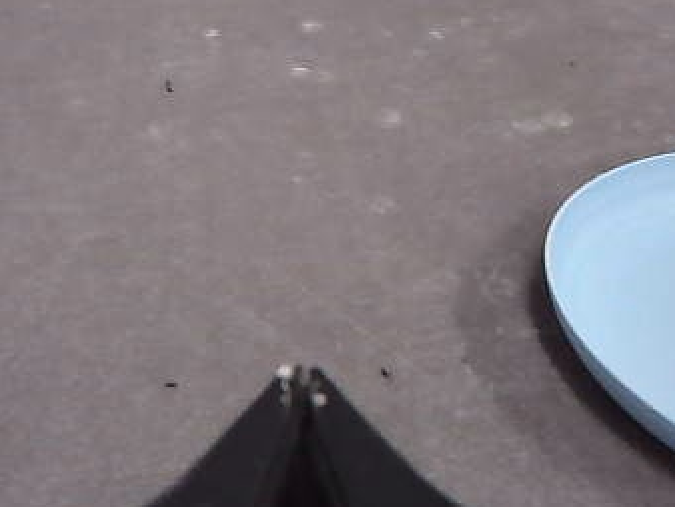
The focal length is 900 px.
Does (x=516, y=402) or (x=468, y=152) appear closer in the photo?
(x=516, y=402)

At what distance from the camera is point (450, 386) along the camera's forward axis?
0.308 m

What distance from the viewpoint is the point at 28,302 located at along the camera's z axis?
34.1 cm

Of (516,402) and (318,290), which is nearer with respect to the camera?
(516,402)

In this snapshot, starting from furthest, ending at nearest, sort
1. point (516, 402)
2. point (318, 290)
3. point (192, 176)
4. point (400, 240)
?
point (192, 176) → point (400, 240) → point (318, 290) → point (516, 402)

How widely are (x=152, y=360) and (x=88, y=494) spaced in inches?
2.33

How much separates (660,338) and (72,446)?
0.201 m

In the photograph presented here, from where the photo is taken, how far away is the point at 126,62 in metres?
0.533

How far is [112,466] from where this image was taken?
27.6 centimetres

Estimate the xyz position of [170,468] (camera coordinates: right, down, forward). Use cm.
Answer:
(-5.1, 6.5, 27.6)

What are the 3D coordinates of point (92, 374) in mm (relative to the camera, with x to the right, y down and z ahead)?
(-84, 41, 309)

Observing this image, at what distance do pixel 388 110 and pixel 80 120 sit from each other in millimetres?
163

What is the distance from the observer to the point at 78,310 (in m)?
0.337

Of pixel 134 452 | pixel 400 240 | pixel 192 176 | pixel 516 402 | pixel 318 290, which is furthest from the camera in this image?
pixel 192 176

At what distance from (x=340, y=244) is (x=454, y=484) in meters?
0.130

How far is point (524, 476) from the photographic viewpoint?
10.87 inches

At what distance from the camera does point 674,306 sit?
336 mm

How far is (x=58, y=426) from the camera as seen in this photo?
0.289m

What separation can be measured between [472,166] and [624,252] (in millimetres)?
96

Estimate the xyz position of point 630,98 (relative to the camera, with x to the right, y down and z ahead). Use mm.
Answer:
(157, -84, 493)

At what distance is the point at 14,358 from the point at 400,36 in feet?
1.123

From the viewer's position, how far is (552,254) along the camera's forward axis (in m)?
0.331
